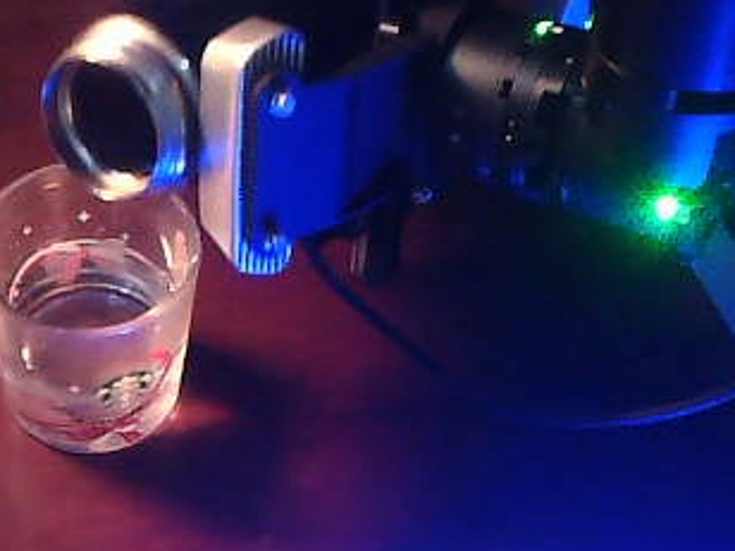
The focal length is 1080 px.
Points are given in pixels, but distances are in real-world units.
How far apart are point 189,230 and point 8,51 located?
22.2 cm

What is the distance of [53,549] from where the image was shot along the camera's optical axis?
39.3 centimetres

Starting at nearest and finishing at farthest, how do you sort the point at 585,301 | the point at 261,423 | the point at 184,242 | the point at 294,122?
the point at 294,122 < the point at 184,242 < the point at 261,423 < the point at 585,301

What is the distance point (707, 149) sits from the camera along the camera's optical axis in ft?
1.100

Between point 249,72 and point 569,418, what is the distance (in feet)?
0.764

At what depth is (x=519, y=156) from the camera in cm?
36.3

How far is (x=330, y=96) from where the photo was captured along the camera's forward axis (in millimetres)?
323

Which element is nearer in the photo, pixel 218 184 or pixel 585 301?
pixel 218 184

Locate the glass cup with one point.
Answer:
(89, 342)

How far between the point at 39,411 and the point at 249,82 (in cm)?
16.8

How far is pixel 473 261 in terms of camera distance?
0.520 meters

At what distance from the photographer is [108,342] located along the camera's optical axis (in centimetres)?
36.0

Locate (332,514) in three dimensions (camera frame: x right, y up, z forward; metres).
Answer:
(-0.013, -0.095, 0.426)

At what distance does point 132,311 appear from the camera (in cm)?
42.5

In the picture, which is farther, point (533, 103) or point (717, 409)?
point (717, 409)

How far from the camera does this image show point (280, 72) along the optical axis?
1.012 ft

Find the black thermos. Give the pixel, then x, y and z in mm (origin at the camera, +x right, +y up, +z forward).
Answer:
(175, 89), at (-57, 55, 318)

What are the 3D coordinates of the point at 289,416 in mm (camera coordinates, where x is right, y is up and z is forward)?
(-32, -59, 450)

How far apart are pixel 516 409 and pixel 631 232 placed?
0.426ft
